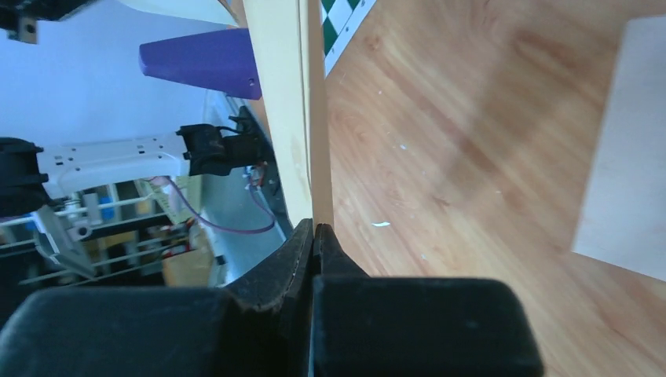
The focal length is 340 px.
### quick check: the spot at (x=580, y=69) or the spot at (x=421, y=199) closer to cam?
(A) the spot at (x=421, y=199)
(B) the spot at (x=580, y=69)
(B) the spot at (x=580, y=69)

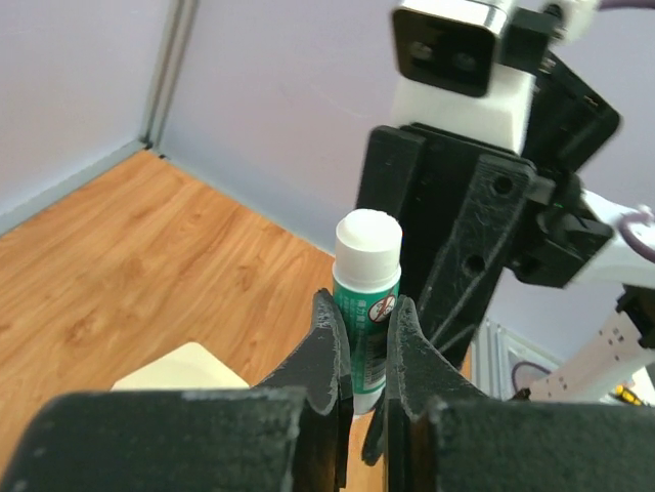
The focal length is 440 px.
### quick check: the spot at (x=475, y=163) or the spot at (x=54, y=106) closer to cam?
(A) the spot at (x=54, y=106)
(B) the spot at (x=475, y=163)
(B) the spot at (x=475, y=163)

